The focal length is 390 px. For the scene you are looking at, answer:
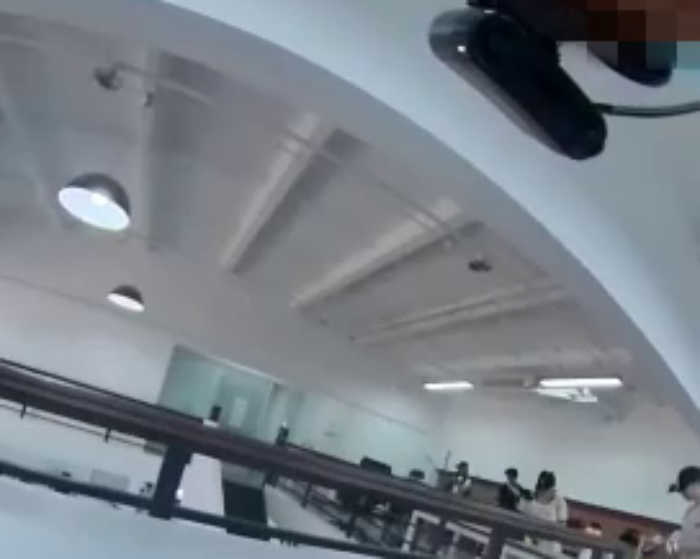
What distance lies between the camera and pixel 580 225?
194.0cm

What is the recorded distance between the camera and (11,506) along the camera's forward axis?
16.75 inches

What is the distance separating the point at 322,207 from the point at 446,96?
3.215 meters

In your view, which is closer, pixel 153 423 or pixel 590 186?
pixel 153 423

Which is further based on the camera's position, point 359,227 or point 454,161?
point 359,227

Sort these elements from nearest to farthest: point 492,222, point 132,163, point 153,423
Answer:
point 153,423
point 492,222
point 132,163

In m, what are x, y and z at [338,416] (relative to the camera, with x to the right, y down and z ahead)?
(-0.163, 2.300, 6.373)

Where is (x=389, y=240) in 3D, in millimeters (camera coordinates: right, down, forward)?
(492, -482, 5058)

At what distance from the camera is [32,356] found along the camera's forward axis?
15.194 ft

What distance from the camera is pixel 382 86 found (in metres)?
1.461

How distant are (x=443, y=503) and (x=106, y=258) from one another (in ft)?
19.773

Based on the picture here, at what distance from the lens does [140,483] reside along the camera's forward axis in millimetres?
5103

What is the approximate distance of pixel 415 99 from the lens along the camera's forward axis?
1531 mm

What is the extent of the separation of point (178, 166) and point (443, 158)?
378.4 cm

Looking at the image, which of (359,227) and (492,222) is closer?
(492,222)

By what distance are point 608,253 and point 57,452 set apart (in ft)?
23.574

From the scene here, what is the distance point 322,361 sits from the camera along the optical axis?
6.564m

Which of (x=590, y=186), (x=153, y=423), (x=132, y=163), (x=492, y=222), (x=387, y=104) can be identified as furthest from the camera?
(x=132, y=163)

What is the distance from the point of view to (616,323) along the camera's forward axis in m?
2.144

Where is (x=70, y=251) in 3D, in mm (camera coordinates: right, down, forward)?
(-4184, -718, 5268)

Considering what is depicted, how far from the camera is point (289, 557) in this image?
28.23 inches

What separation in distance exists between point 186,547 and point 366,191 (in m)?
4.111

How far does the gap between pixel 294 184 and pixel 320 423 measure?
3.897 meters
